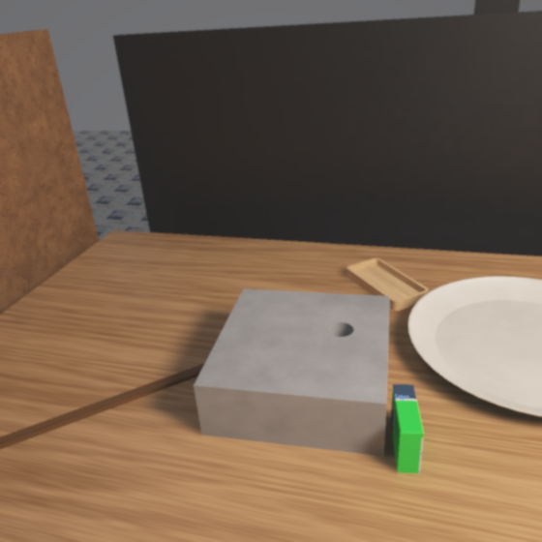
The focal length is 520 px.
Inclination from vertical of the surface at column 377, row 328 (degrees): 90°
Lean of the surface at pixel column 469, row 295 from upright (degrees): 65°
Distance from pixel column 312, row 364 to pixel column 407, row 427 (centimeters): 10.7 cm
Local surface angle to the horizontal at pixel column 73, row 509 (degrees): 0°
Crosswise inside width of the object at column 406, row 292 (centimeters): 5.2 cm
